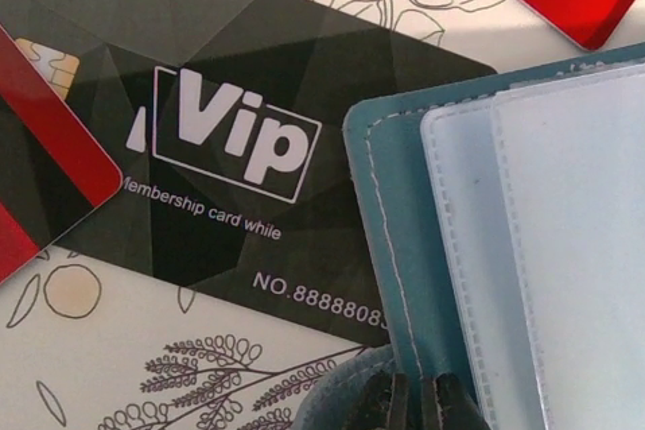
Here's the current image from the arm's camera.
(1) From the camera's view, which way should the red card seen at (6,173) be slid if it is meant to get closer to the black Vip card seen at (212,72) sideways: right or left?
Solution: Right
(2) Were the red card seen at (6,173) dragged directly away from the gripper, would it drift right or left in this view?
Solution: Left
